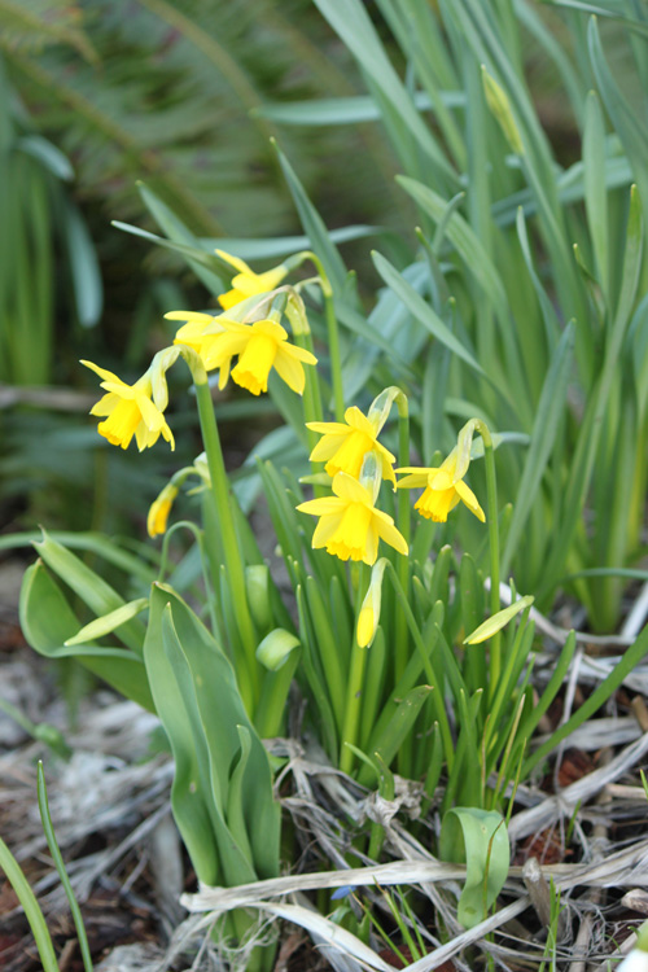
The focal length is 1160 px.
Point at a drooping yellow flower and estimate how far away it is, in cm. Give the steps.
Position in the image: (351, 522)
Edges: (310, 499), (406, 552)
Apparent size = √((406 − 310)² + (552 − 499)²) = 110 px
Actual size ≈ 4.2 cm
Depth = focal length × actual size / apparent size = 1160 × 4.2 / 110 = 44.3 cm
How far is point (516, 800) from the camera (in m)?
0.568
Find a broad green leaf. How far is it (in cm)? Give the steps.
Position in the image: (222, 727)
Edges: (160, 585), (274, 875)
Apparent size = √((274 − 160)² + (875 − 585)²) = 312 px
Actual size ≈ 13.5 cm
Depth = focal length × actual size / apparent size = 1160 × 13.5 / 312 = 50.2 cm
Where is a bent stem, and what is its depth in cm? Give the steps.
Position in the image: (230, 538)
Edges: (196, 375), (253, 714)
Apparent size = √((253 − 196)² + (714 − 375)²) = 344 px
Actual size ≈ 14.7 cm
Depth = focal length × actual size / apparent size = 1160 × 14.7 / 344 = 49.6 cm
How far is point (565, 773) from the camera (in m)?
0.582
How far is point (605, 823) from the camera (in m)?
0.556
